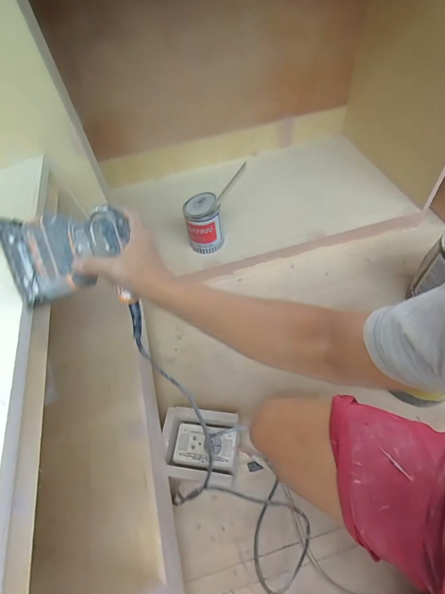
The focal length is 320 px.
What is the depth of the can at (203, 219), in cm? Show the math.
Opposite edges: (197, 194), (211, 253)
True span ≈ 17.4 cm
Apparent span = √((211 − 197)² + (253 − 194)²) = 61 px
Distance from the camera = focal length × true span / apparent span = 320 × 17.4 / 61 = 91.3 cm
